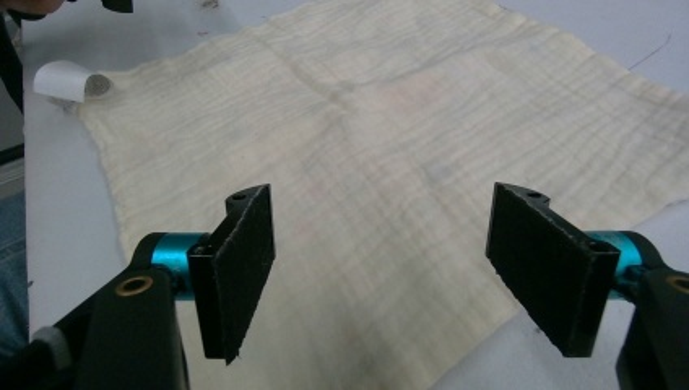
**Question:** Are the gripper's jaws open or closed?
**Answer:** The jaws are open, with a wide gap between them.

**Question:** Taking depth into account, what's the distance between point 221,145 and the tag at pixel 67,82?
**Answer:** 11.7 centimetres

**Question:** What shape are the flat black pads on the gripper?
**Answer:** Roughly rectangular

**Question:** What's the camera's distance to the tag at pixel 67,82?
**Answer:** 22.9 centimetres

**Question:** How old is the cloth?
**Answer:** I can't tell the cloth's age from the photo.

